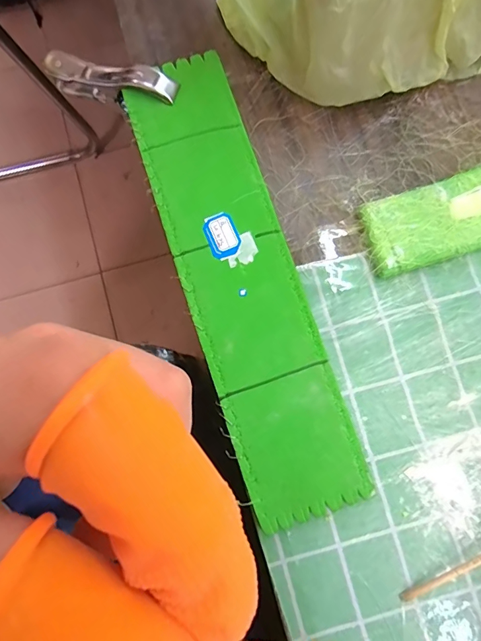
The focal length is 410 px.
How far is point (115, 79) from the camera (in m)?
0.32
